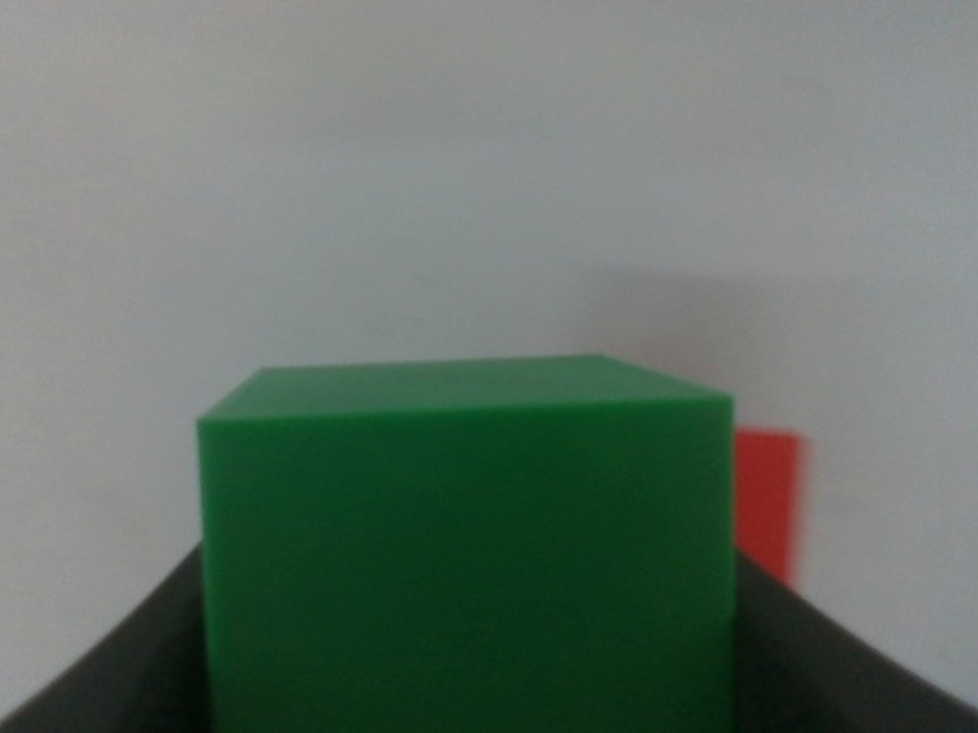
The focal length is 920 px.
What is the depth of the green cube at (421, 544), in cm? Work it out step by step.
Physical span ≈ 5.9 cm
Edge pixels: (204, 544), (732, 544)
Span in pixels = 732 - 204 = 528 px
Depth = focal length × physical span / span in pixels = 920 × 5.9 / 528 = 10.3 cm
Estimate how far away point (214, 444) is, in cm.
10.0
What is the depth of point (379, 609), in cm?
10.3
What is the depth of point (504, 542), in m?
0.105
